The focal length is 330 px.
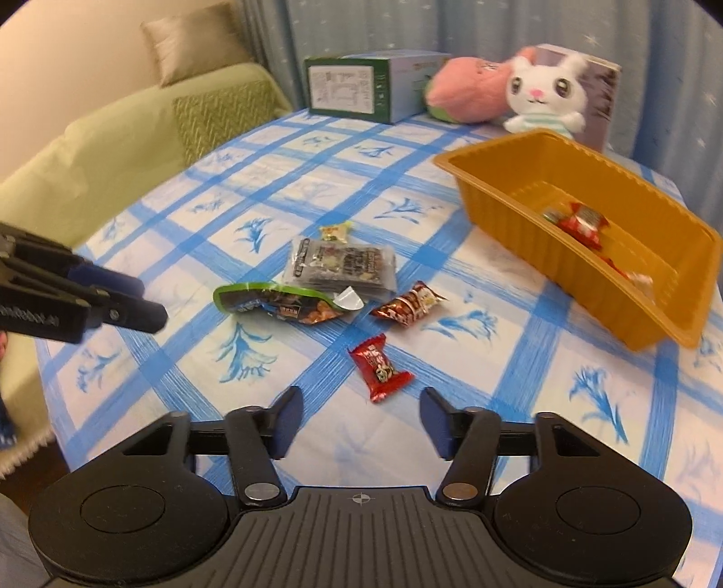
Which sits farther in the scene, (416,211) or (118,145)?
(118,145)

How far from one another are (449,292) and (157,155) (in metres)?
1.34

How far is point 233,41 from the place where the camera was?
3.552ft

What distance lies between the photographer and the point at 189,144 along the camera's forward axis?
107.9 cm

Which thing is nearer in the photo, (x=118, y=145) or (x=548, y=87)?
(x=548, y=87)

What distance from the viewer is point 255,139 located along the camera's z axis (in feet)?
1.78

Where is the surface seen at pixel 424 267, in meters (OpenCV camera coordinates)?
(0.056, -0.040, 0.289)

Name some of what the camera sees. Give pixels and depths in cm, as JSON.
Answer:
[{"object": "orange tray", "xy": [565, 267], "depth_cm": 23.3}, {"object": "brown candy", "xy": [409, 303], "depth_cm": 24.1}, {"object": "green packet", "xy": [280, 303], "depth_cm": 24.1}, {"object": "green sofa", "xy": [113, 149], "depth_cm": 92.6}, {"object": "grey packet", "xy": [344, 267], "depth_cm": 25.1}, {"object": "red candy", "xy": [379, 373], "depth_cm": 20.6}]

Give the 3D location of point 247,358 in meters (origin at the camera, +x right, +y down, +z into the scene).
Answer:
(-0.083, 0.033, 0.239)

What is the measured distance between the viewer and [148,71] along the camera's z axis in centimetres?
95.9

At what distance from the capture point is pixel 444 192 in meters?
0.37

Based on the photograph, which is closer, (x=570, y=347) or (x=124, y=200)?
(x=570, y=347)

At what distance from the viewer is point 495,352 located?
0.741ft

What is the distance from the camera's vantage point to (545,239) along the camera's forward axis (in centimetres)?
23.4

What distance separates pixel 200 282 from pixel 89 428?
0.17m

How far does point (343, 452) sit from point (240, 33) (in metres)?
1.75

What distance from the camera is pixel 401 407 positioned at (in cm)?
20.6

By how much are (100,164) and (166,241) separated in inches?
41.53
